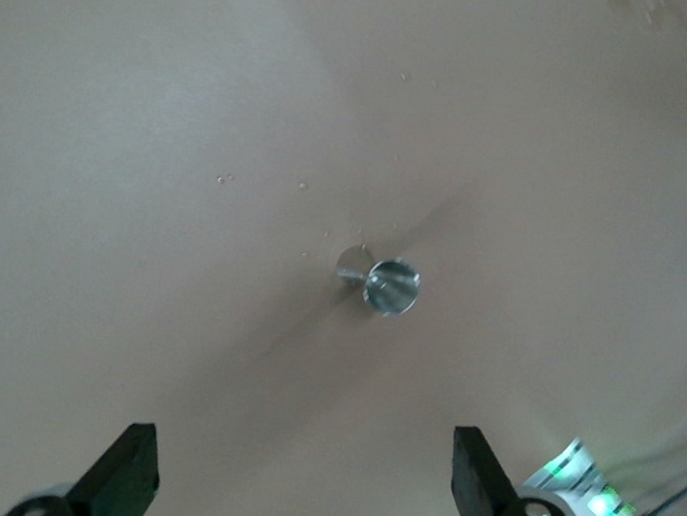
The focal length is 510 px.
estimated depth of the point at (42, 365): 45.8 centimetres
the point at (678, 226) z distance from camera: 62.8 centimetres
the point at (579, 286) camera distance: 60.3 centimetres
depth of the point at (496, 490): 11.6 centimetres
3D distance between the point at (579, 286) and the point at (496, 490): 54.7 centimetres
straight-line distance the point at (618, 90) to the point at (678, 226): 19.3 centimetres
